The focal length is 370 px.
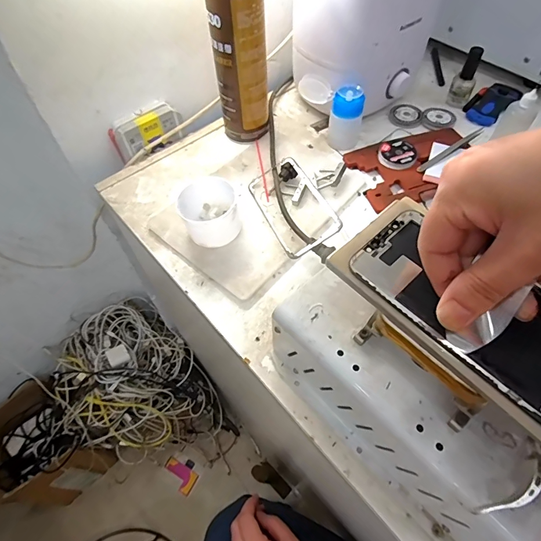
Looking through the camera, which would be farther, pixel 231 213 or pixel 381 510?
pixel 231 213

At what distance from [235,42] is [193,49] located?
11.5 cm

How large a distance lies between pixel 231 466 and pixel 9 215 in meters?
0.781

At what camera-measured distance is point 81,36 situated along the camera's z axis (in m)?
0.411

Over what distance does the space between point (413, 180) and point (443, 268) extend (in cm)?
30.2

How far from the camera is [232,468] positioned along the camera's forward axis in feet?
3.194

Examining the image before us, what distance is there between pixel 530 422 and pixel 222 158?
454 mm

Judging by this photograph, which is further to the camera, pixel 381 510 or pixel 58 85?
pixel 58 85

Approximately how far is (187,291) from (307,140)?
11.18 inches

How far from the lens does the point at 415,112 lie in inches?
21.37

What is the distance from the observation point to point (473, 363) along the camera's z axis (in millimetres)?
199

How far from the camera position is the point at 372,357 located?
27.1 centimetres

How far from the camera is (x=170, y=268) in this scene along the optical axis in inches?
16.55

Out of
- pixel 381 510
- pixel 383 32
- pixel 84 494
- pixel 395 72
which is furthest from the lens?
pixel 84 494

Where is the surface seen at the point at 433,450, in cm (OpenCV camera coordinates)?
(10.5, 11.6, 23.8)

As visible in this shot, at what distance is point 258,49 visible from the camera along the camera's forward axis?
43.8 centimetres

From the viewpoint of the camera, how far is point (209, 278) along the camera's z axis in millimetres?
408

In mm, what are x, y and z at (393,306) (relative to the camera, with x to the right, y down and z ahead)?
(73, 21, 219)

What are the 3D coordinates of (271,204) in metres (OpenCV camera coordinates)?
(0.002, -0.083, 0.459)

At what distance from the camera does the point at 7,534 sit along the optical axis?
3.070 feet

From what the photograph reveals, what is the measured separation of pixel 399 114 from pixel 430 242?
42.1 cm

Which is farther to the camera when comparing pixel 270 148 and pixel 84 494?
pixel 84 494

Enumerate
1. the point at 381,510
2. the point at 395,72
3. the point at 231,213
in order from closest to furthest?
the point at 381,510 → the point at 231,213 → the point at 395,72
